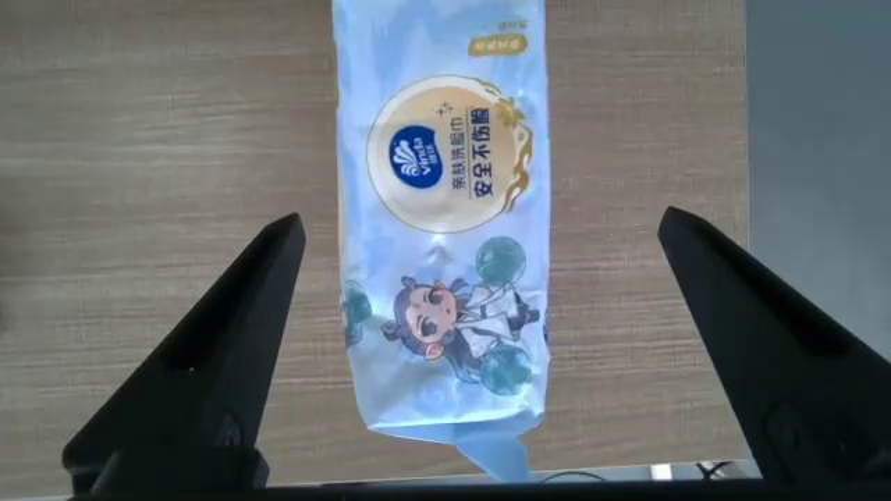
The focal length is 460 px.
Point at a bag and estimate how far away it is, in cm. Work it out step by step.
Position in the image: (443, 162)
Edge pixels: (340, 243), (547, 237)
Size in pixels = sqrt((547 - 340)^2 + (243 - 237)^2) = 207 px
Real size ≈ 7.7 cm
Depth = focal length * real size / size in pixels = 460 * 7.7 / 207 = 17.1 cm
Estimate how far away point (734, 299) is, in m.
0.09
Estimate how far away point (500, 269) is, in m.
0.16
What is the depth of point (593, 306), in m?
0.28
